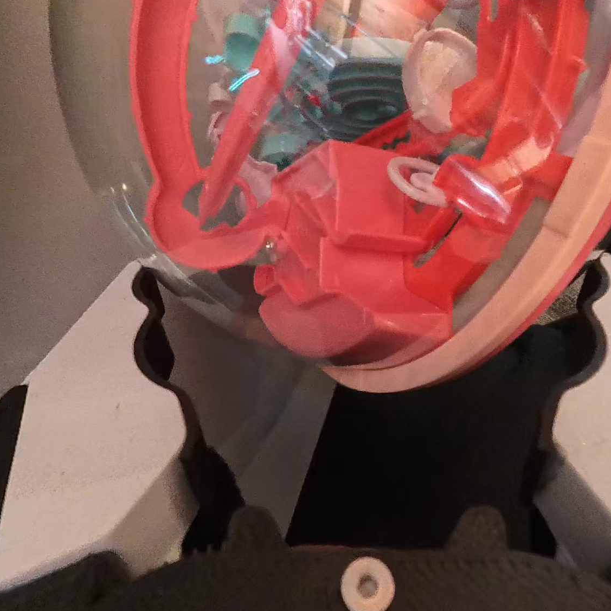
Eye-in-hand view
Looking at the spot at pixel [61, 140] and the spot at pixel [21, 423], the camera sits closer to the spot at pixel [21, 423].
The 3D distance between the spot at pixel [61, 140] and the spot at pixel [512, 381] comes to 29.7 centimetres.
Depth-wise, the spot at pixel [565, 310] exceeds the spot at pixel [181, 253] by 29.9 centimetres.
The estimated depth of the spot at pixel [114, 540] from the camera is 6.4 centimetres.
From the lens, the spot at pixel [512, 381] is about 30.3 centimetres away.
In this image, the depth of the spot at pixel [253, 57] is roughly 8.2 centimetres.
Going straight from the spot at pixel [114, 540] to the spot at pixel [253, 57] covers 8.1 centimetres.
